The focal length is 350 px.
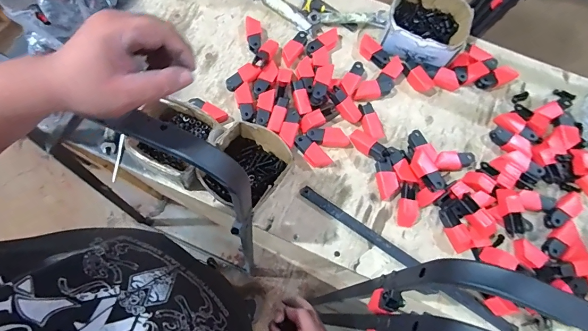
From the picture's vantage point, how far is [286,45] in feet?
2.60

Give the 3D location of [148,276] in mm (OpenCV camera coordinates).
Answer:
(-137, 104, 321)

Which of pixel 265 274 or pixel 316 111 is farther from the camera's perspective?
pixel 265 274

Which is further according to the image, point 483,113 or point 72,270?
point 483,113

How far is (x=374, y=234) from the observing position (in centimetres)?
69.8

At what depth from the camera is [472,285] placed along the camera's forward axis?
39.3 centimetres

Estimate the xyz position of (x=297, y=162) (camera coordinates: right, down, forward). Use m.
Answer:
(0.006, -0.006, 0.731)

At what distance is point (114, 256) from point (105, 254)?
0.01 metres

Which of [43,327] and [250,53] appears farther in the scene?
[250,53]

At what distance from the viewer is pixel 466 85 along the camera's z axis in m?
0.84

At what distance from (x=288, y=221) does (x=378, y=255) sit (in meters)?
0.18

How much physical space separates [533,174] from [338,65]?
474 mm

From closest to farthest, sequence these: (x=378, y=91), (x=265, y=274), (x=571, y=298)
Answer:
1. (x=571, y=298)
2. (x=378, y=91)
3. (x=265, y=274)

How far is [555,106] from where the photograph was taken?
82.4 centimetres

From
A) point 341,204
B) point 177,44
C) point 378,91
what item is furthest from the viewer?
point 378,91

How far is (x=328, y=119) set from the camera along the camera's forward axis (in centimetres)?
76.5

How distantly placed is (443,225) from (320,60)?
0.44m

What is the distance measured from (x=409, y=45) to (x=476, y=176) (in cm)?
31.5

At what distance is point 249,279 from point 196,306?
1110mm

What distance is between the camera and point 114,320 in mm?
264

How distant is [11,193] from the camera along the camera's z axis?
1441 mm

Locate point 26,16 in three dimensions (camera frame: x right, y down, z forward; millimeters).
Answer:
(-536, -299, 666)

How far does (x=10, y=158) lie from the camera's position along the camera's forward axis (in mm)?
1483
